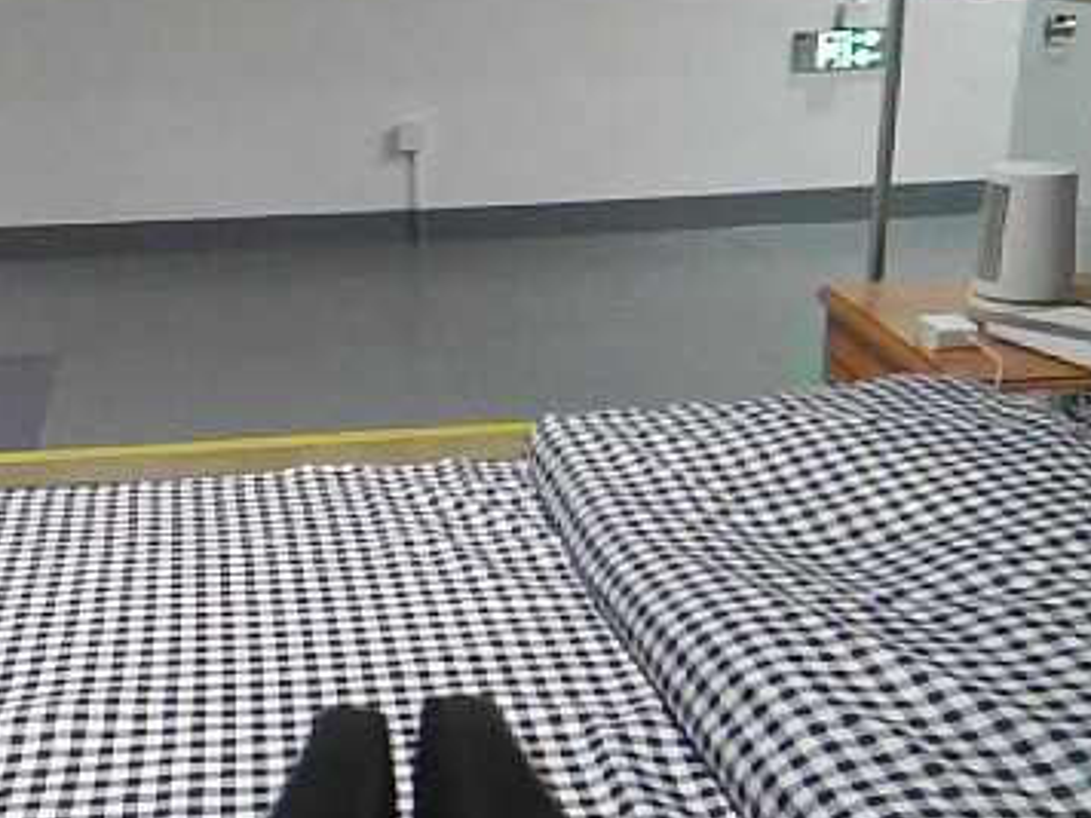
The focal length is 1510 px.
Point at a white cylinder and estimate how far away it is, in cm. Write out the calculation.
Pixel: (1028, 255)
Endpoints: (1022, 305), (1029, 161)
Span in the image = √((1029 − 1022)² + (305 − 161)²) = 144 px
True span ≈ 18.5 cm
Distance from the camera = focal length × true span ÷ span in the image = 1510 × 18.5 ÷ 144 = 194.0 cm
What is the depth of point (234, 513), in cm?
143.1
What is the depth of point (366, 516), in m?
1.41
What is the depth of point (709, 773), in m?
0.98
